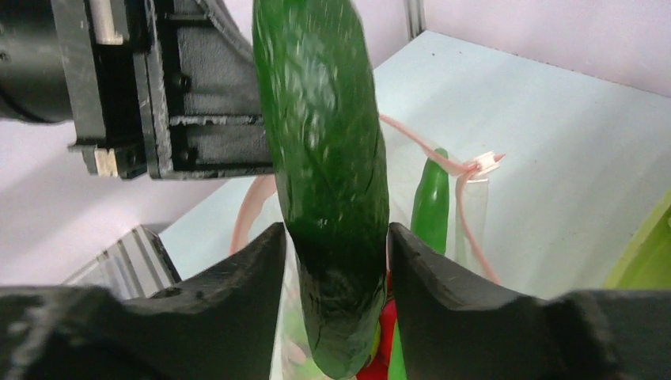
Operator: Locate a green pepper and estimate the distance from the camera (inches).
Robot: (431, 202), 7.5in
